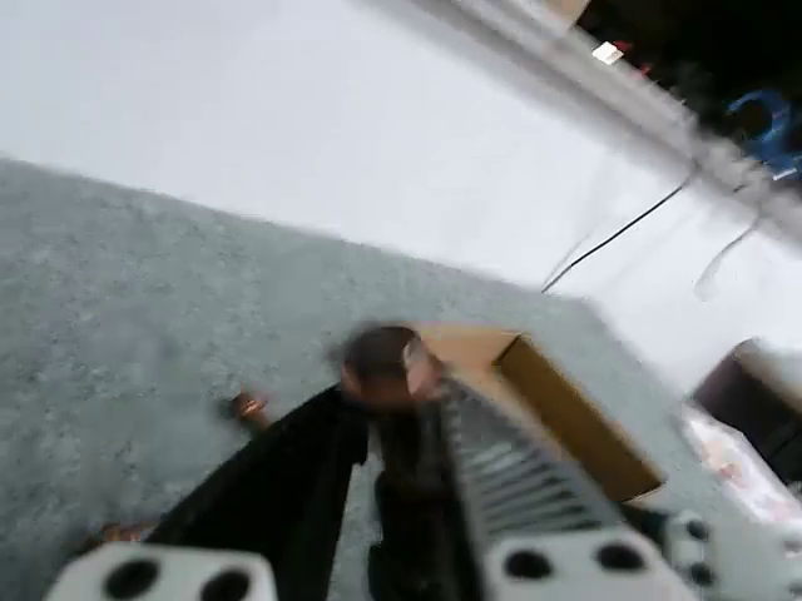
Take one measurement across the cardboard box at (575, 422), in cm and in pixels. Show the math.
True size ≈ 17.8 cm
Edges: (452, 326), (658, 486)
Apparent size = √((658 - 452)² + (486 - 326)²) = 261 px
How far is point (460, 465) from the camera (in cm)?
9.5
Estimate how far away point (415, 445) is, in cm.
10.9
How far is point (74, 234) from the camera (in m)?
0.325
